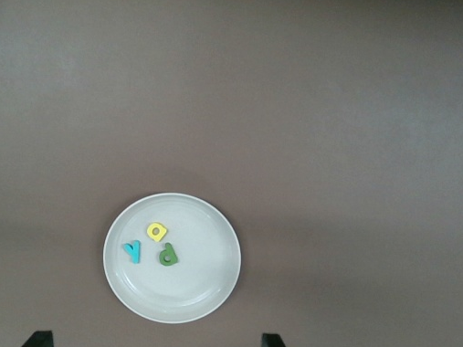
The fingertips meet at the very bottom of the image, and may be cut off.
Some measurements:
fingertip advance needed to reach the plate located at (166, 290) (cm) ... 36.9
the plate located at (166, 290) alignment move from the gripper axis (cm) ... left: 1.2, then down: 10.4
